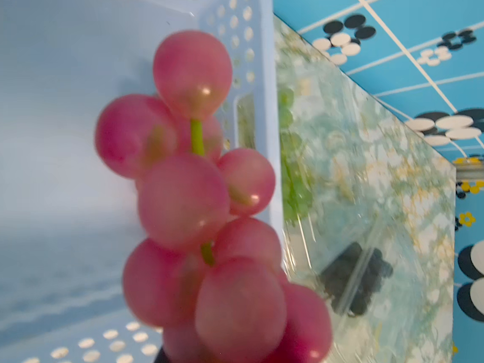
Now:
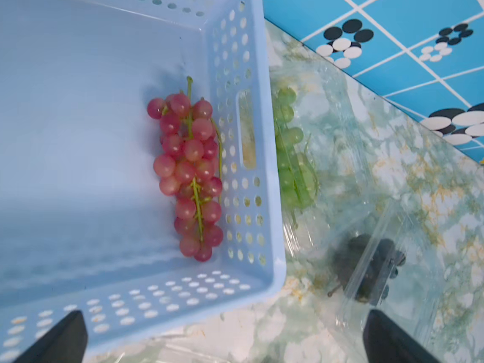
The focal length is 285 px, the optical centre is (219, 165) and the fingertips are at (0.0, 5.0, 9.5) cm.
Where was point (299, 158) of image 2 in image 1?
[295, 167]
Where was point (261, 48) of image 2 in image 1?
[268, 48]
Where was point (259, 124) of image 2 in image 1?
[262, 132]
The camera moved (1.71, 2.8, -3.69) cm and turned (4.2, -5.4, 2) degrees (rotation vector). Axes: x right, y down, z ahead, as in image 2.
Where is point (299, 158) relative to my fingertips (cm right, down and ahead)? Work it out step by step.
Match in image 1: (295, 167)
Lens distortion: small
With the camera's turn undone = (295, 167) rotated by (-4.2, 5.4, -2) degrees = (325, 185)
Shift in y = 185 - 158 = 27 px
Pixels from centre = 185 - 165 = 20 px
Depth = (focal length * move down - pixels from centre * move ahead) / shift = (285 * 2.8 - 20 * (-3.69)) / 27 = (798 - (-73.8)) / 27 = 871.8 / 27 = 32.3 cm
Right of the camera = (x - centre x) * depth / focal length = (299 - 219) * 32.3 / 285 = 9.1 cm
Down from the camera = (y - centre y) * depth / focal length = (158 - 165) * 32.3 / 285 = -0.8 cm
From the fingertips = (right, down, depth) - fingertips = (9.1, -0.8, 32.3) - (0.0, 5.0, 9.5) = (9.1, -5.8, 22.8) cm
Would the fingertips close on that exact spot? no
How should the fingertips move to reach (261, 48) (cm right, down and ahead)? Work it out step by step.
Match in image 1: (268, 48)
Lens distortion: small
With the camera's turn undone = (268, 48) rotated by (-4.2, 5.4, -2) degrees = (291, 68)
Shift in x = 291 - 261 = 30 px
Pixels from centre = 291 - 219 = 72 px
Depth = (focal length * move right - pixels from centre * move ahead) / shift = (285 * 1.71 - 72 * (-3.69)) / 30 = (487.35 - (-265.68)) / 30 = 753.03 / 30 = 25.1 cm
Right of the camera ≈ 3.6 cm
Down from the camera ≈ -9.6 cm
From the fingertips = (right, down, depth) - fingertips = (3.6, -9.6, 25.1) - (0.0, 5.0, 9.5) = (3.6, -14.6, 15.6) cm
Would the fingertips close on that exact spot? no
